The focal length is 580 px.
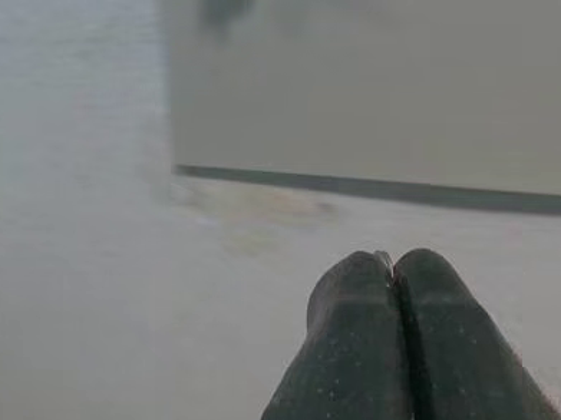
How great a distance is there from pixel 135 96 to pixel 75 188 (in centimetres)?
7.6

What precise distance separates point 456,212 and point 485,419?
239 mm

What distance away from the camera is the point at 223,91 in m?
0.308

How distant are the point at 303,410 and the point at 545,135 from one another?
0.775 ft

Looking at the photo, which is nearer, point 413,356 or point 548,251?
point 413,356

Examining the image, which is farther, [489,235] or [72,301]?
[72,301]

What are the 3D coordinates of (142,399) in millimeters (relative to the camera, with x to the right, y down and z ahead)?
(-95, 132, 412)

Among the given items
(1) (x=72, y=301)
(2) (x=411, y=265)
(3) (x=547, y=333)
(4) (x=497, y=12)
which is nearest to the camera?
(2) (x=411, y=265)

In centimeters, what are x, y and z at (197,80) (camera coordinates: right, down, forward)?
(-4.2, -6.6, 31.2)

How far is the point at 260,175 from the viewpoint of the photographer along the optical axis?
0.318 meters

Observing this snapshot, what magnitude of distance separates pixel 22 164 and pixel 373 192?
220mm

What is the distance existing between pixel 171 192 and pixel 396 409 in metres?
0.295

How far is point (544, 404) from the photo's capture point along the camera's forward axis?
0.207ft

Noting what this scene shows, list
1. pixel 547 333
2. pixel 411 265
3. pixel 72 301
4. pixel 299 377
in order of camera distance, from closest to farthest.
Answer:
pixel 299 377 → pixel 411 265 → pixel 547 333 → pixel 72 301

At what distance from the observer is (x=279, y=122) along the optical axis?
30.3 centimetres

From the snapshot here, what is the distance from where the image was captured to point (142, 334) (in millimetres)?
390

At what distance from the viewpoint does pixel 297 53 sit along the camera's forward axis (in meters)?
0.286

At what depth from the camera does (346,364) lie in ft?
0.213

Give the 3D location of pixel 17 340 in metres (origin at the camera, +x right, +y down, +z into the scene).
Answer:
(-0.188, 0.094, 0.435)

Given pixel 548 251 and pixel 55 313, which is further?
pixel 55 313

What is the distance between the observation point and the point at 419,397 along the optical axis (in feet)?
0.207

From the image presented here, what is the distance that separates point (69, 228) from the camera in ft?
1.250
